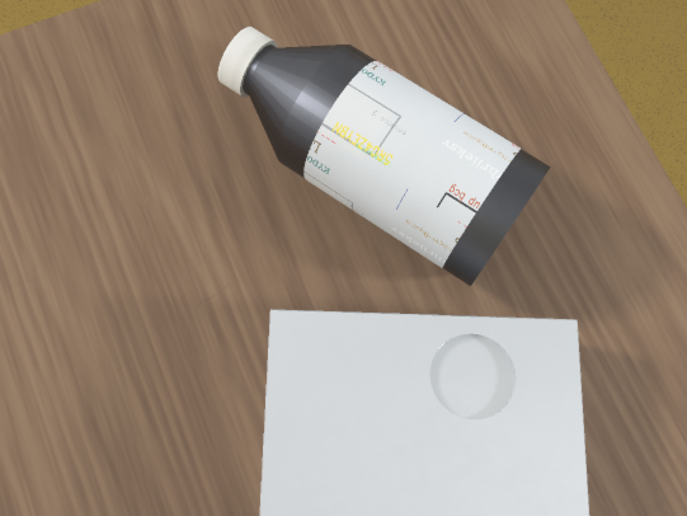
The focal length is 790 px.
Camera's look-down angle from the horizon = 72°
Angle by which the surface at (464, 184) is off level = 15°
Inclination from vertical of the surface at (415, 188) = 53°
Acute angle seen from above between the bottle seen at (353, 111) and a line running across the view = 34°
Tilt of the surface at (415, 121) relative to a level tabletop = 8°
